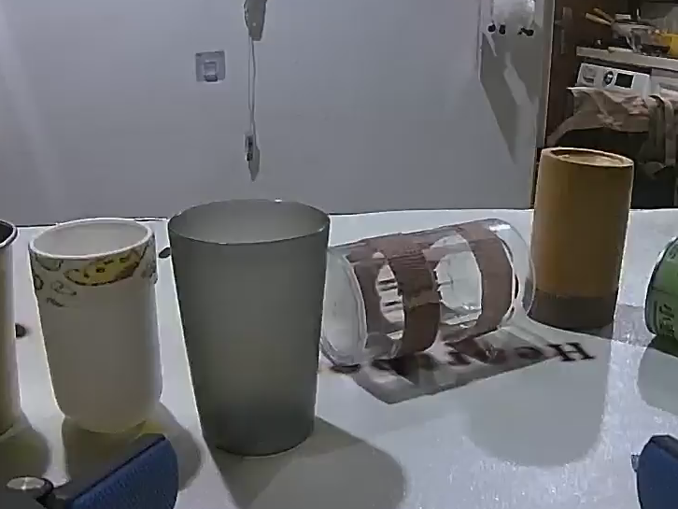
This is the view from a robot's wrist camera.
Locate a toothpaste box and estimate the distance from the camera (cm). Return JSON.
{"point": null, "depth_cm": null}
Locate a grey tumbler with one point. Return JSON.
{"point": [253, 321]}
